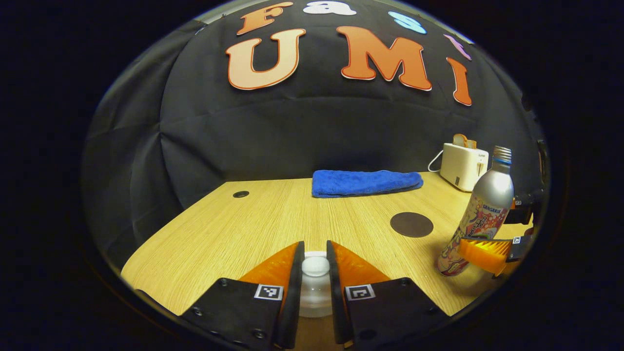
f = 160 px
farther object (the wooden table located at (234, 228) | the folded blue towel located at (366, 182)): The folded blue towel.
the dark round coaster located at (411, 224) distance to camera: 26.2 centimetres.
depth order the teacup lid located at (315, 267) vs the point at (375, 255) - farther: The point at (375, 255).
